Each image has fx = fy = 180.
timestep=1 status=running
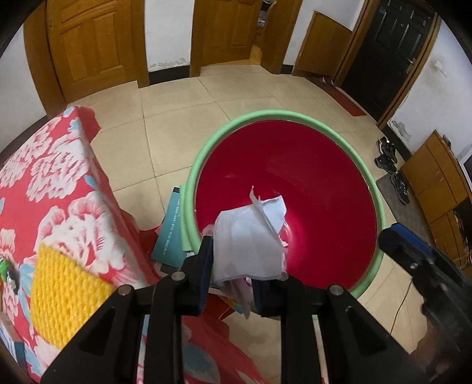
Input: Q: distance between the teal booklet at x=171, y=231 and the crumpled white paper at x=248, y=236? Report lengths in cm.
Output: 35.4
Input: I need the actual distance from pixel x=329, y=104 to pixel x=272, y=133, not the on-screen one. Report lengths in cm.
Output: 170.6
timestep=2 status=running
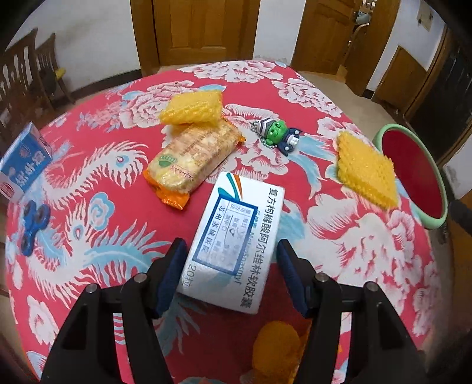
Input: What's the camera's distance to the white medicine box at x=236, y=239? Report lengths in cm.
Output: 10.9
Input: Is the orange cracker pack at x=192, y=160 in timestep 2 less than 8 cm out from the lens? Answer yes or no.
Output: No
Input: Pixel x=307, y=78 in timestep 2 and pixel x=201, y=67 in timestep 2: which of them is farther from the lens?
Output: pixel x=307, y=78 in timestep 2
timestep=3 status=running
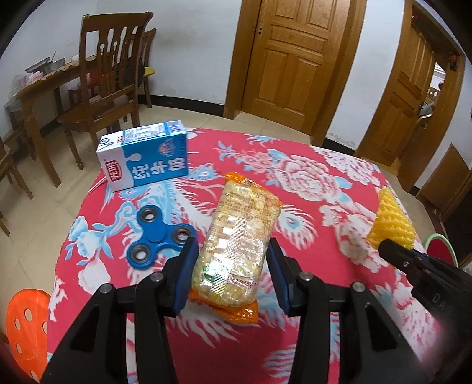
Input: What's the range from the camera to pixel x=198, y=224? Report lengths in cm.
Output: 18.6
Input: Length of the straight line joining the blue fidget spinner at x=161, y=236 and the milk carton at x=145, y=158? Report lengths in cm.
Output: 9.3
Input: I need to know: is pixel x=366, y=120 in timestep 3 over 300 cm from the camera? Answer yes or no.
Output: No
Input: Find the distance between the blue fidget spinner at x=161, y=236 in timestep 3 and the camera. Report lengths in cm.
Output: 15.8
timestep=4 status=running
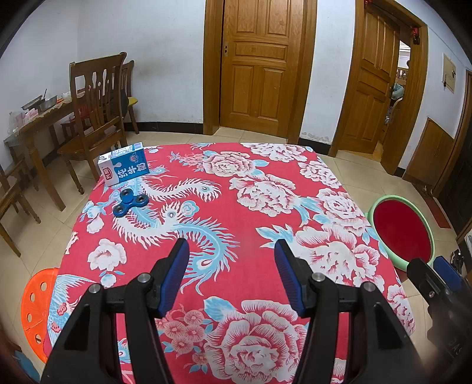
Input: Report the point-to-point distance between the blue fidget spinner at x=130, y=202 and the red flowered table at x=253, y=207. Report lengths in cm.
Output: 22.4
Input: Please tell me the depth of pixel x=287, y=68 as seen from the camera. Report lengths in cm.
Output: 140.8
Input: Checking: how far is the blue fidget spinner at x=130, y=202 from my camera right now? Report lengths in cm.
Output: 29.2
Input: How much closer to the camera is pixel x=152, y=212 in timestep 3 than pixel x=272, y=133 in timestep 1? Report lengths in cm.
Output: 6.7
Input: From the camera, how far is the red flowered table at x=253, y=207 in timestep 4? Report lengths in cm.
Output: 31.0
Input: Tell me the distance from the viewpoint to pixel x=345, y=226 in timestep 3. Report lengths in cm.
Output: 21.1
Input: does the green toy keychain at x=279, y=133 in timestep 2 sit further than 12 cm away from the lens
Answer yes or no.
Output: Yes
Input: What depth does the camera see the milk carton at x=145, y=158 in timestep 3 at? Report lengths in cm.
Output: 18.8
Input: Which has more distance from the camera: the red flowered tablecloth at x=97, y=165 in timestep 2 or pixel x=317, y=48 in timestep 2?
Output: pixel x=317, y=48 in timestep 2
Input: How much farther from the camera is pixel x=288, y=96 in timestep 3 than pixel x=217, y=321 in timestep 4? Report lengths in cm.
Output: 137.6
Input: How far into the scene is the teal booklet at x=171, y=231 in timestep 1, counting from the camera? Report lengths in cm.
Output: 40.2
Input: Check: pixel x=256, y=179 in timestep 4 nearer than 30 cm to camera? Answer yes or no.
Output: No
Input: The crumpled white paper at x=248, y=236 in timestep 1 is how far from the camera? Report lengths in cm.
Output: 8.9
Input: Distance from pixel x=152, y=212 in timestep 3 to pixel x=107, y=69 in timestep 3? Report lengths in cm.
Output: 83.6
